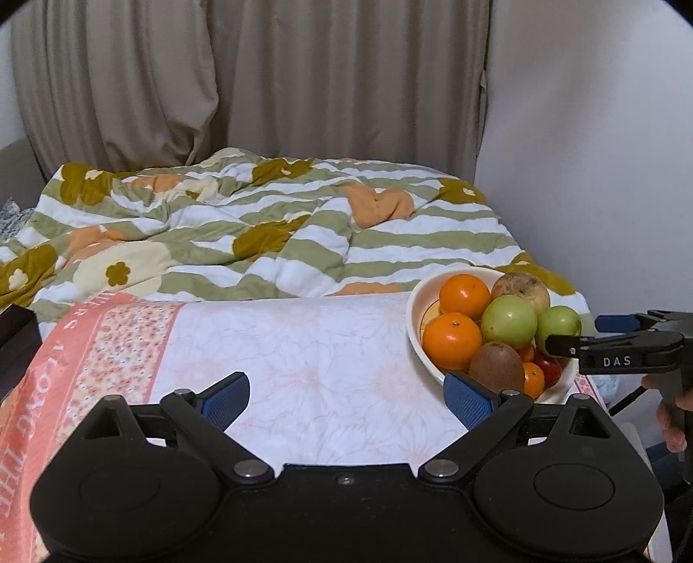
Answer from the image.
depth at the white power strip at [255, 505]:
not in this picture
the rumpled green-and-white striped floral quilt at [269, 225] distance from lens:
0.782m
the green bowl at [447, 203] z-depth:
not in the image
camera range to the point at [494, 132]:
1.057m
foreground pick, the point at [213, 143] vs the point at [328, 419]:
the point at [328, 419]
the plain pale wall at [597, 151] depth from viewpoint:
0.587m
